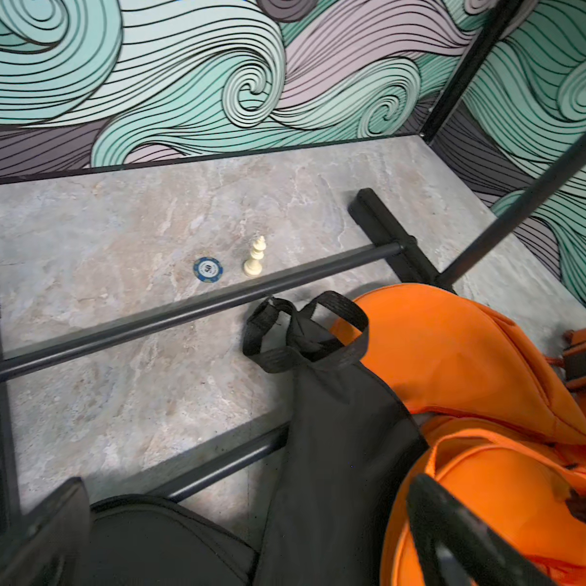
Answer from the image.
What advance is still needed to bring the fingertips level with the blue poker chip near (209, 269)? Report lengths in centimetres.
36
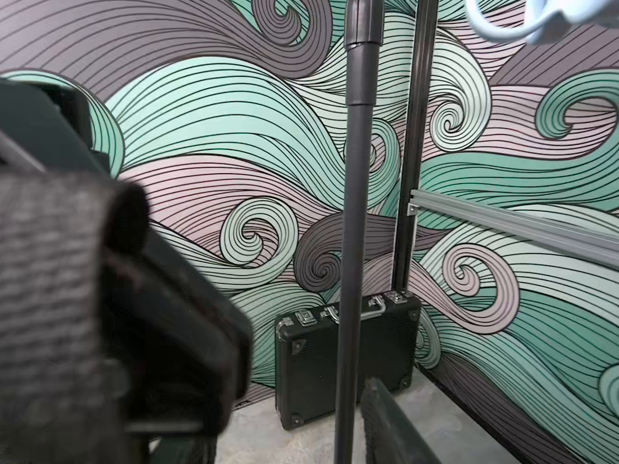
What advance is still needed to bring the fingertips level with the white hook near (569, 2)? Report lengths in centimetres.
9
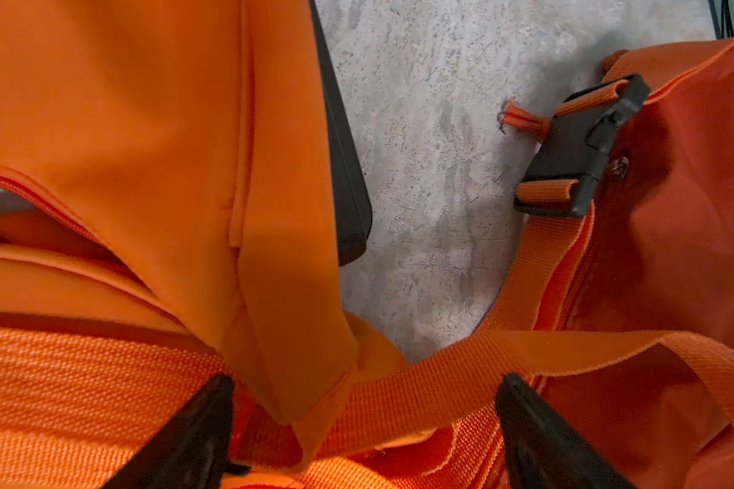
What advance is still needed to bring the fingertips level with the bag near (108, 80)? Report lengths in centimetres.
5
